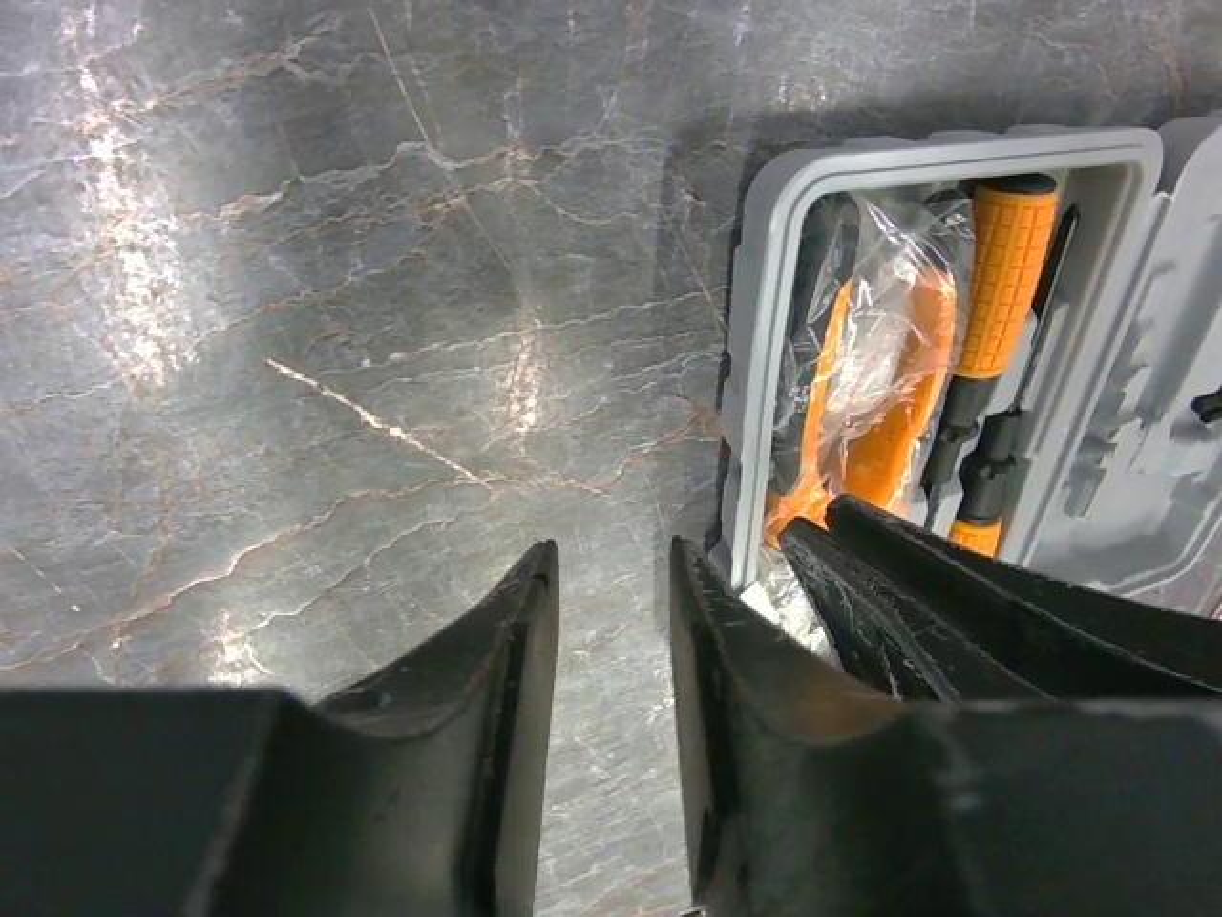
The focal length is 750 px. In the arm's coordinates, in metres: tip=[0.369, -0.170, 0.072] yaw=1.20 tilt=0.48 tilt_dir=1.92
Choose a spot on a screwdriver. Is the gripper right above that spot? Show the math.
Screwdriver: at (986, 469)
Going straight down, the gripper lands at: (529, 422)
Offset right in the image ≈ 0.150 m
Offset up in the image ≈ -0.038 m
Image right, in the arm's axes = (cos(yaw), sin(yaw)) = (cos(1.20), sin(1.20)) = (0.362, 0.932)
Image up, in the arm's axes = (-sin(yaw), cos(yaw)) = (-0.932, 0.362)
Move = offset right × image right + offset up × image up = 0.150 × (0.362, 0.932) + (-0.038) × (-0.932, 0.362) = (0.090, 0.126) m
Goal = tip + move = (0.369, -0.170) + (0.090, 0.126) = (0.459, -0.044) m
Distance to move = √(0.090² + 0.126²) = 0.155 m
Lined up (within 0.02 m)? 0.155 ≥ 0.02, so no
